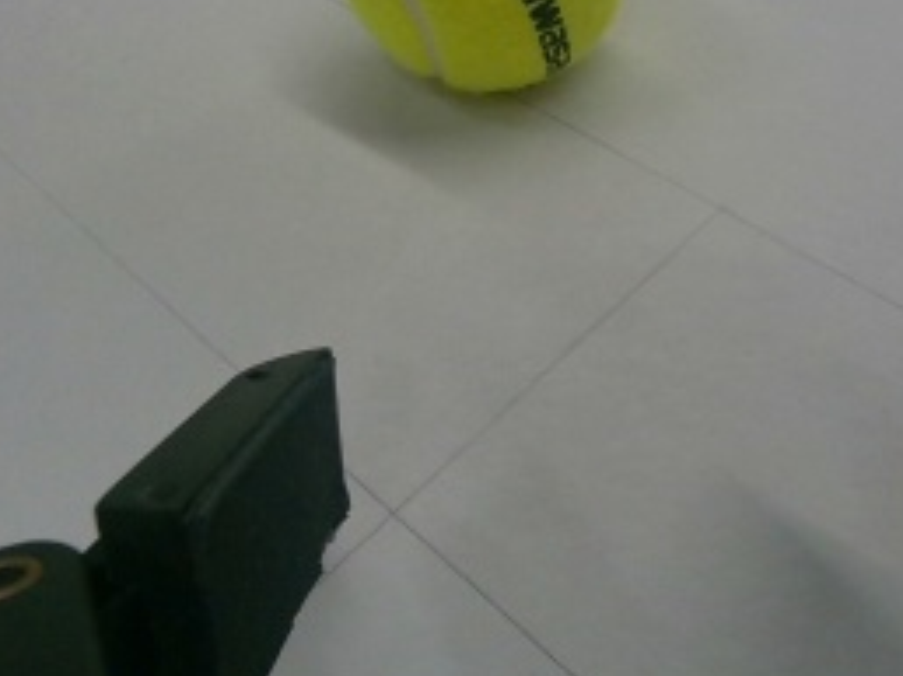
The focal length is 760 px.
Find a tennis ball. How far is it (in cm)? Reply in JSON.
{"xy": [484, 8], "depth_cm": 14.8}
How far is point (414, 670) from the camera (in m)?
0.108
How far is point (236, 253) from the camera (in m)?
0.155
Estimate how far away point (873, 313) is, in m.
0.147
